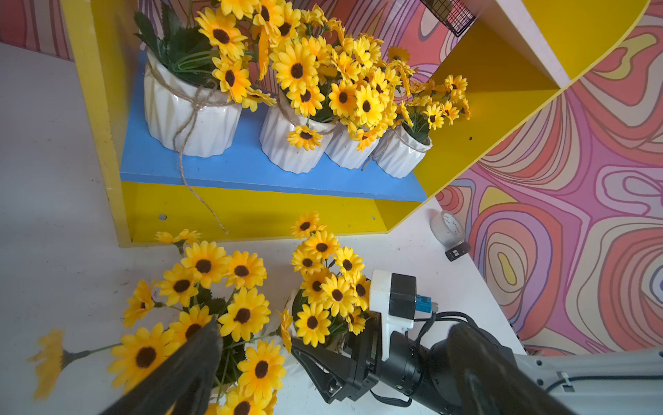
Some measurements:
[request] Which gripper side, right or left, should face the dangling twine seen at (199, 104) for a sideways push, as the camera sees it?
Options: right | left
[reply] left
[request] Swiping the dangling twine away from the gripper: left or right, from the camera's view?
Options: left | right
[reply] left
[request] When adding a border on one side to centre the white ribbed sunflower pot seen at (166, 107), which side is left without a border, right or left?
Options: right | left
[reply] right
